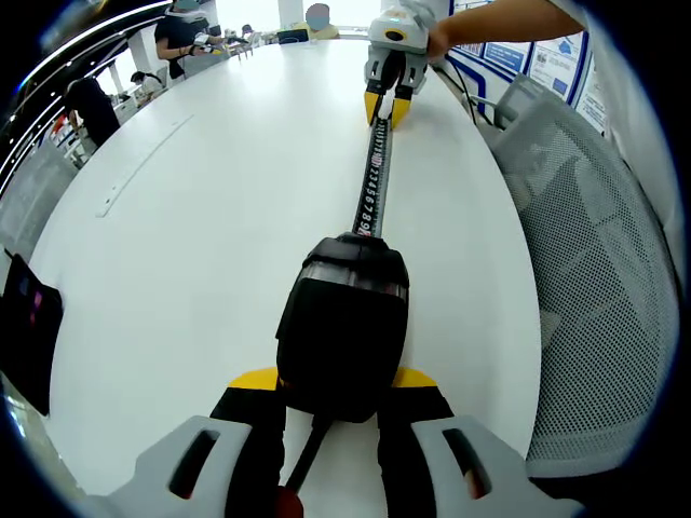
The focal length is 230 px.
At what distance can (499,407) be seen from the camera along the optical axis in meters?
0.125

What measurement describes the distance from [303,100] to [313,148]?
18.4 cm

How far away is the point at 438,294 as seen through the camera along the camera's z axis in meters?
0.173

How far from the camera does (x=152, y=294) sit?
0.165m

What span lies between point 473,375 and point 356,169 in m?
0.230

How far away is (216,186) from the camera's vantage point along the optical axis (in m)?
0.229

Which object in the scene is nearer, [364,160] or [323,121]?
[364,160]

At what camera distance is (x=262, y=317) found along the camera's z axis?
16.2 centimetres

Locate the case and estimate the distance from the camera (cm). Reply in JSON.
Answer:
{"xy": [346, 325], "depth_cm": 6.8}

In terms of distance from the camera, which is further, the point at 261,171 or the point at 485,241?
the point at 261,171

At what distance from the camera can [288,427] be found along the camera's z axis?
0.119 metres

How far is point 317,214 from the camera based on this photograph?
207 mm

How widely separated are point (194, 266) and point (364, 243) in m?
0.172

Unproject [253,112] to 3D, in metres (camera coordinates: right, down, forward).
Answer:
(-0.156, -0.269, 0.327)

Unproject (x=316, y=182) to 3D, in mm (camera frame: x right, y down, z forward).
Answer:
(-24, -82, 227)

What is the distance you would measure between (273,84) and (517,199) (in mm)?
564

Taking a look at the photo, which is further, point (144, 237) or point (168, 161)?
point (168, 161)

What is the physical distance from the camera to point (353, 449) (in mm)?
111
